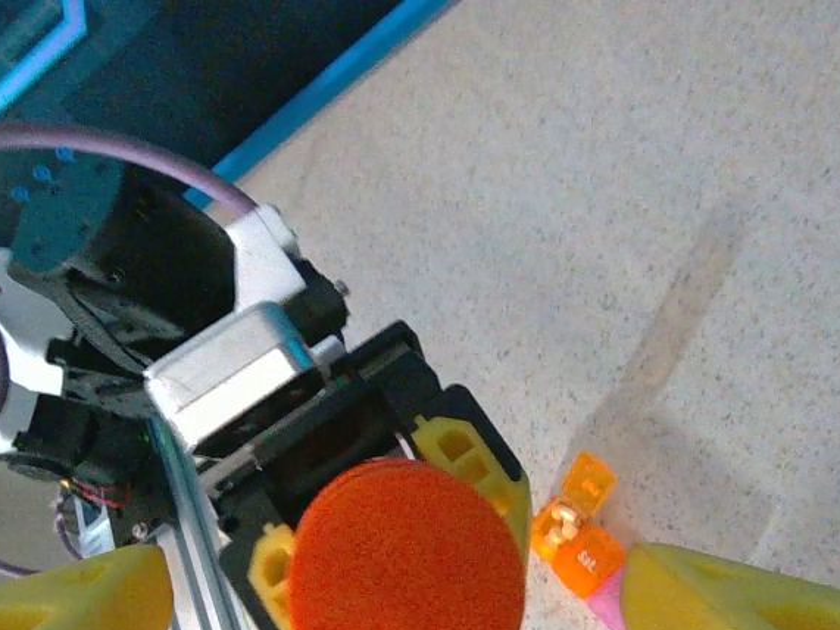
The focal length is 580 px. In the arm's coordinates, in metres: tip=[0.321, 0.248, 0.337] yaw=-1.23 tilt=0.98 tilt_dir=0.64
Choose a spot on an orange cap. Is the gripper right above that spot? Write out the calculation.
Orange cap: at (408, 570)
Where the gripper would land: (441, 584)
Gap right in the image ~ -0.006 m
Gap up in the image ~ 0.003 m
Image right, in the arm's axes = (cos(yaw), sin(yaw)) = (cos(-1.23), sin(-1.23)) = (0.334, -0.942)
Image up, in the arm's axes = (-sin(yaw), cos(yaw)) = (0.942, 0.334)
Move = gap right * image right + gap up * image up = -0.006 * (0.334, -0.942) + 0.003 * (0.942, 0.334) = (0.001, 0.007) m
Goal = tip + move = (0.321, 0.248) + (0.001, 0.007) = (0.322, 0.255) m
Length of the move = sqrt(0.001**2 + 0.007**2) = 0.007 m
Lined up (within 0.02 m)? 0.007 < 0.02, so yes
